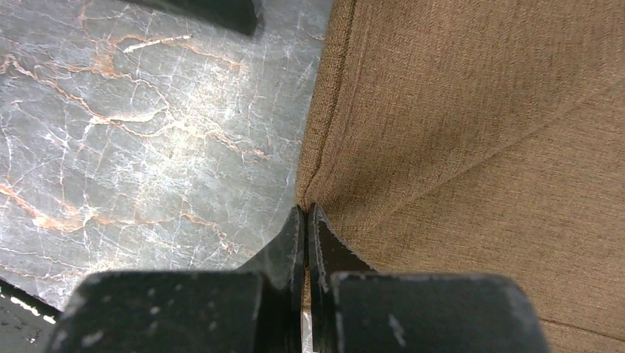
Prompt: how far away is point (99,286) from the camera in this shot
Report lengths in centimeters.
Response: 3.3 centimeters.

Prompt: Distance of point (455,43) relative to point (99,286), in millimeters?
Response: 168 millimeters.

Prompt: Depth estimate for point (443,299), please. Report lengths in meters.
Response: 0.033 meters.

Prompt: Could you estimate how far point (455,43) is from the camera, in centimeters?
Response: 15.3 centimeters.

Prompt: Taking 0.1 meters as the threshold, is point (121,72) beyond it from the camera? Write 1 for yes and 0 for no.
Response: 1

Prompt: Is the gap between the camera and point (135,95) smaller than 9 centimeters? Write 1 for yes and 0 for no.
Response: 0

